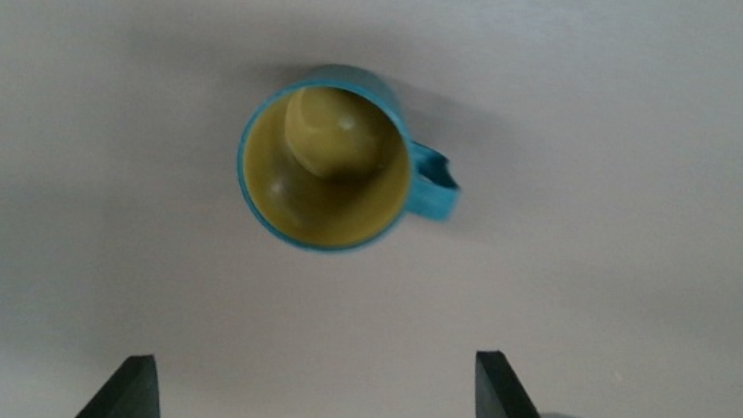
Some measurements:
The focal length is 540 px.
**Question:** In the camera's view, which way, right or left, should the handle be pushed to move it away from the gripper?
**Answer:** right

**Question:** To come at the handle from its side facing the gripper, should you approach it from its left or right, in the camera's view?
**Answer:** left

